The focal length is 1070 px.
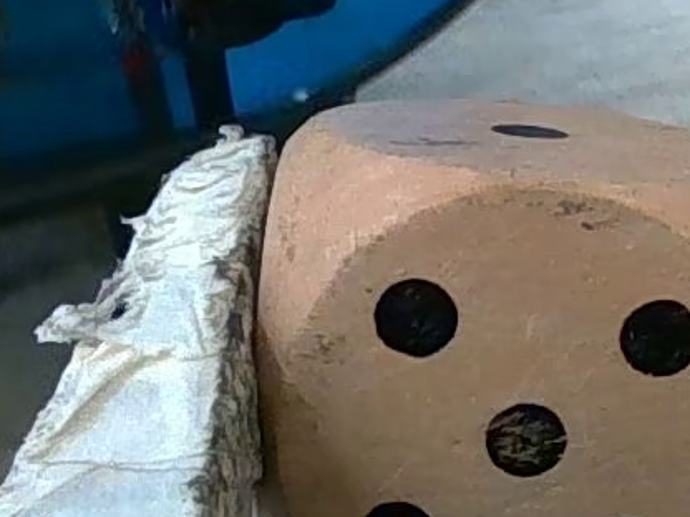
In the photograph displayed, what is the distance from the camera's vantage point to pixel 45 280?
3.755 ft

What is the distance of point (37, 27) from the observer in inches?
27.53

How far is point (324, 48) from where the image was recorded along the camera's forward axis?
0.65 metres

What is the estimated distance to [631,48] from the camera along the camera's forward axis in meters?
1.42

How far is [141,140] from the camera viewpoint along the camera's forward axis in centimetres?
58.6

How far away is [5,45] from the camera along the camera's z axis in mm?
683

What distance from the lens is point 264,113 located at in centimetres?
59.8

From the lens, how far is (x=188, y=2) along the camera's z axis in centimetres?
70.6

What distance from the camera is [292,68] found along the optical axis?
0.63 meters
